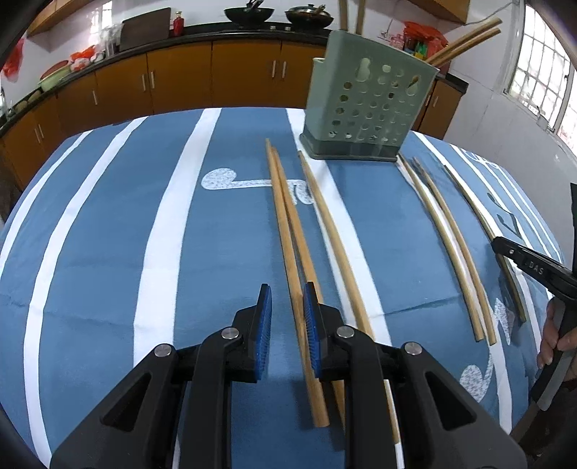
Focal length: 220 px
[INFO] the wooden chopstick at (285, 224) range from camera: 16 cm
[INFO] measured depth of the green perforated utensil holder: 19 cm
